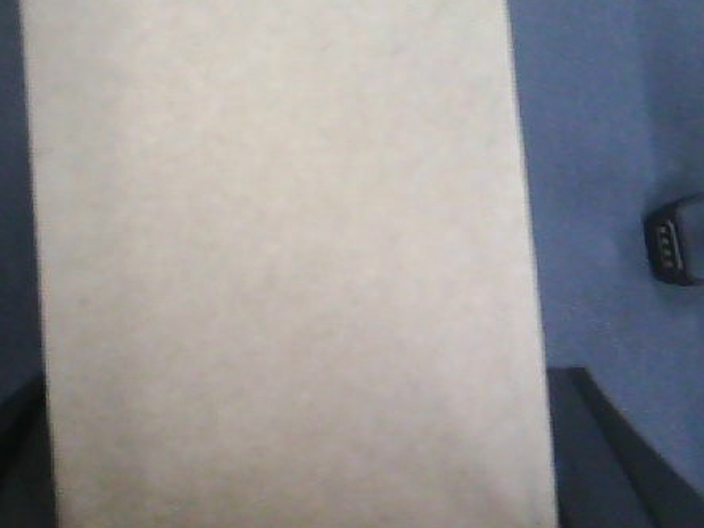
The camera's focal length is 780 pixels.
Question: Could you estimate how far the spot at x=363, y=291 is from the camera?
[A] 0.134 m [B] 0.399 m [C] 0.078 m [D] 0.231 m
Answer: [C]

Question: The spot at x=390, y=94 — depth?
[A] 0.079 m [B] 0.115 m [C] 0.248 m [D] 0.169 m
Answer: [A]

Question: How far is the spot at x=282, y=126 away from the spot at x=390, y=94?
[A] 0.011 m [B] 0.053 m [C] 0.115 m [D] 0.025 m
Answer: [A]

Question: How far back from the lens is the spot at x=304, y=508?
[A] 0.044 m [B] 0.078 m
Answer: [B]

Question: How far does the spot at x=127, y=266 lie from the point of view of this shot?
[A] 0.034 m [B] 0.052 m [C] 0.079 m
Answer: [C]

